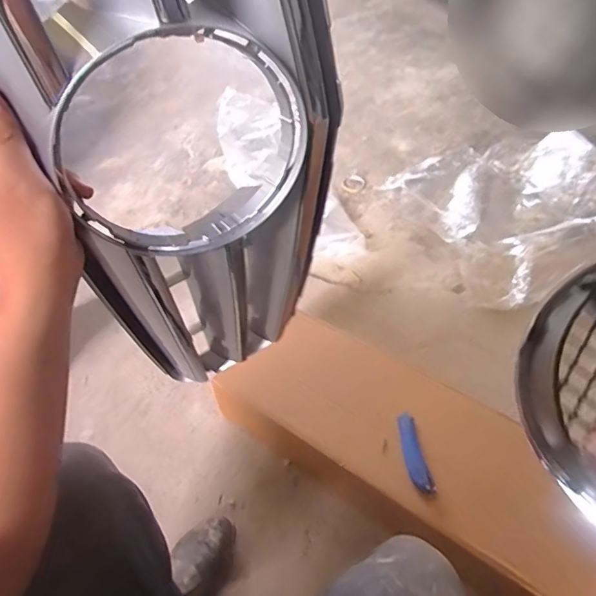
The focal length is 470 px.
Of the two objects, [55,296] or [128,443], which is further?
[128,443]

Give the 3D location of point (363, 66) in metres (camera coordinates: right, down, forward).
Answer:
(0.335, -1.185, 2.410)

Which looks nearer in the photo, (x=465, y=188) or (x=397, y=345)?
(x=397, y=345)

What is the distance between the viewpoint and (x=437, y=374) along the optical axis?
1.184 metres

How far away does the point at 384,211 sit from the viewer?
65.11 inches

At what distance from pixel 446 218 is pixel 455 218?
3.0cm

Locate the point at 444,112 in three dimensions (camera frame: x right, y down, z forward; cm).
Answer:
(64.5, -81.8, 208.1)

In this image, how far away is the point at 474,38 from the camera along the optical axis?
2.122 metres

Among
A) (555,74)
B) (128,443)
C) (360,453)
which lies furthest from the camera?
(555,74)

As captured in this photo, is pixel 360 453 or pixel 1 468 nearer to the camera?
pixel 1 468

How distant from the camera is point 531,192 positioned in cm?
162.4

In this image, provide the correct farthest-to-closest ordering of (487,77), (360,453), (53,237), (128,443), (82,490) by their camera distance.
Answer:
(487,77), (128,443), (360,453), (82,490), (53,237)

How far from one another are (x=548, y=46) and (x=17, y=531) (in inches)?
89.95

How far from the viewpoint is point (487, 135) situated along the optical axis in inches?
74.01

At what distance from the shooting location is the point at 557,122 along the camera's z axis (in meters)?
1.950

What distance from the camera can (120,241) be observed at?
15.31 inches

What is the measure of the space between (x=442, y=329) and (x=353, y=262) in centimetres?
36.2

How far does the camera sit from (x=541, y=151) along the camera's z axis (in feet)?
5.427

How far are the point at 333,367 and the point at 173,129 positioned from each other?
1.565m

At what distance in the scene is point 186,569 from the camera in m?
0.822

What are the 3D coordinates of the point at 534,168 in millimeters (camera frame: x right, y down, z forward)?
(837, -460, 1669)

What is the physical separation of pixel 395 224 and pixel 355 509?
97.9cm

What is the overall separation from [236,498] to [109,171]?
1447mm
